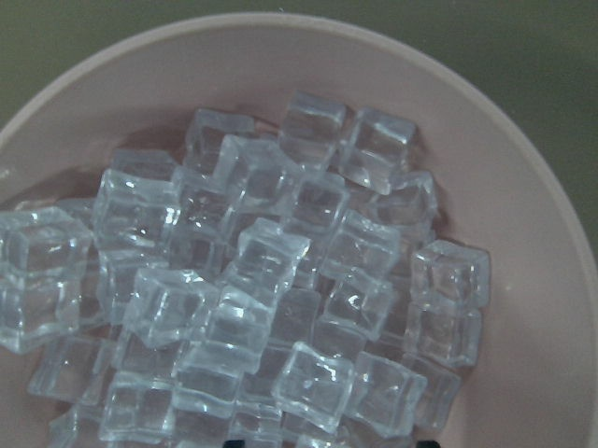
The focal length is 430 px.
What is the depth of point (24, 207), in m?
0.148
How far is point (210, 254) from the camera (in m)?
0.164
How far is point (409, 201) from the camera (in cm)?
16.8
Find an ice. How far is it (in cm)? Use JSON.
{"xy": [387, 391], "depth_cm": 16.3}
